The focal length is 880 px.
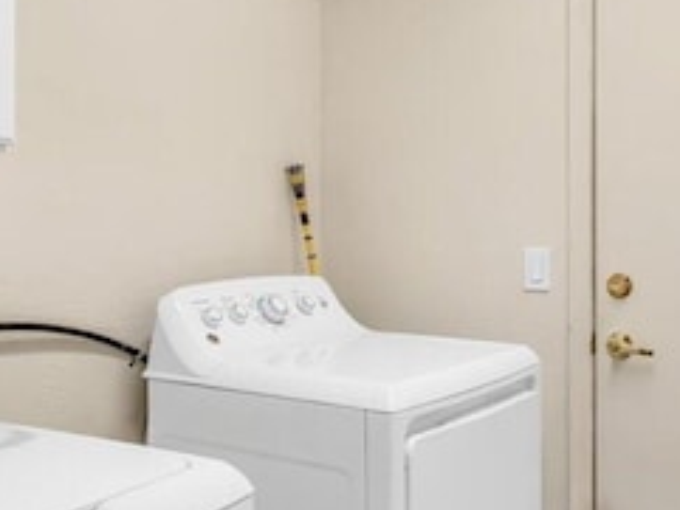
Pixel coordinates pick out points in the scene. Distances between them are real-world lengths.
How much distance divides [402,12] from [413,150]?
422mm

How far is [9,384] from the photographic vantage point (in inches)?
72.3

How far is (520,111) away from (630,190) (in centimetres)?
38

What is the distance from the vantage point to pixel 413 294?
8.72ft

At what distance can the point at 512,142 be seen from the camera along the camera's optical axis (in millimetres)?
2489

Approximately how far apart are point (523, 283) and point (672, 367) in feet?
1.48

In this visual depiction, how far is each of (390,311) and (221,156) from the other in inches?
28.4

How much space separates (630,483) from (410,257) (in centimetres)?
88

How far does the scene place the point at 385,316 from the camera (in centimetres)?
271

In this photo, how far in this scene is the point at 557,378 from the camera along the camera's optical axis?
2427 millimetres

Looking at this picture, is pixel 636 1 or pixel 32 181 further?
pixel 636 1

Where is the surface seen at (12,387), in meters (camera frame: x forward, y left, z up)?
(1.84, 0.69, -0.28)

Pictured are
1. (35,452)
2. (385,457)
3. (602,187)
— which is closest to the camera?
(35,452)

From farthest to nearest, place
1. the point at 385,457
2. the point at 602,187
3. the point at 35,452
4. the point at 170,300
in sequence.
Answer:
the point at 602,187
the point at 170,300
the point at 385,457
the point at 35,452

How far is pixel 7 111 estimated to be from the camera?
141 cm

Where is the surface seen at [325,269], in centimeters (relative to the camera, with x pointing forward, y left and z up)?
(281, 5, -5)

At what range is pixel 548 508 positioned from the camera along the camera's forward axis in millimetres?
2452

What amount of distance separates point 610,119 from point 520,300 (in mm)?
553

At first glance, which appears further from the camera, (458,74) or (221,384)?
(458,74)

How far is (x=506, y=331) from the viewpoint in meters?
2.51

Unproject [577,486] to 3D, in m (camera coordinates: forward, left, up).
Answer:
(2.40, -0.64, -0.63)

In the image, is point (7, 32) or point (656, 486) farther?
point (656, 486)

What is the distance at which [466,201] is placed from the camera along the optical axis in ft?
8.41
